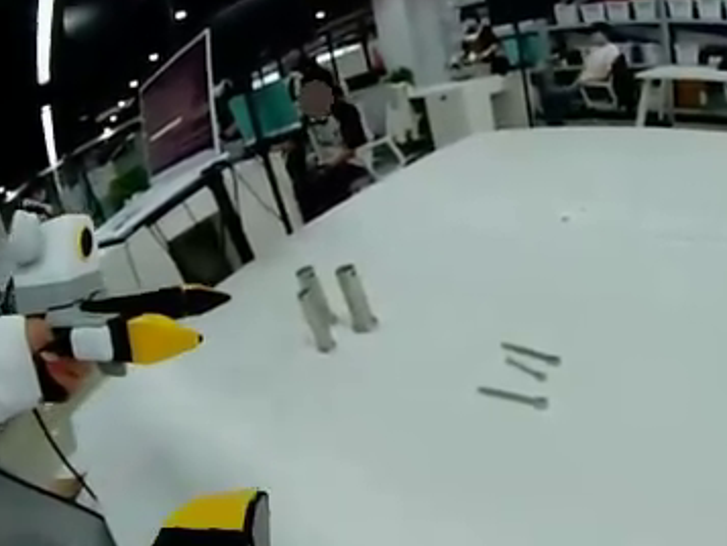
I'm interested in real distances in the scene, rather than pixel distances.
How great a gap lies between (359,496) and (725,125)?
15.480 ft

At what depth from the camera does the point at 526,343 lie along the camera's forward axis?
318mm

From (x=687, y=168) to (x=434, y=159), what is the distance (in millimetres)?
564

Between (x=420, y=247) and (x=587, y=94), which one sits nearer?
(x=420, y=247)

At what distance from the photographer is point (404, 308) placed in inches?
16.88

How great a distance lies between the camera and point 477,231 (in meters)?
0.543

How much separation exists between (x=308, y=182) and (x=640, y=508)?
8.372 ft

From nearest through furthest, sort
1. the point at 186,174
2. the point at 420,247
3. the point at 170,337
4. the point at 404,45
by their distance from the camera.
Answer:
the point at 170,337 < the point at 420,247 < the point at 186,174 < the point at 404,45

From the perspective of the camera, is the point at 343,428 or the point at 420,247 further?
the point at 420,247

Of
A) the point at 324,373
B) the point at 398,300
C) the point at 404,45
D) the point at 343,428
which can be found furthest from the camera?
the point at 404,45

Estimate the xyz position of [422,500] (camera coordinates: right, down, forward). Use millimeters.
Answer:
(28, 133, 228)

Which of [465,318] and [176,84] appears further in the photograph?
[176,84]

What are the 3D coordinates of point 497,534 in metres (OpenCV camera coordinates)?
(0.063, 0.138, 0.190)

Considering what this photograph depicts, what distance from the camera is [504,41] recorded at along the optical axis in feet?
12.152

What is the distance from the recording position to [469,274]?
44.8cm

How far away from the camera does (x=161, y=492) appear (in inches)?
12.17

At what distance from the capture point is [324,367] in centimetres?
38.6

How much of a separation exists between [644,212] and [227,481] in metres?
0.534

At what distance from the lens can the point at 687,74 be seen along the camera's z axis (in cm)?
215.8

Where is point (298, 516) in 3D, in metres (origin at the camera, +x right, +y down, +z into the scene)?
(-0.052, 0.153, 0.248)

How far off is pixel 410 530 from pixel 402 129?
3586mm

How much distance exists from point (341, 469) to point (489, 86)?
3.897 metres

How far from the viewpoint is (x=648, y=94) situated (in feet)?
7.903
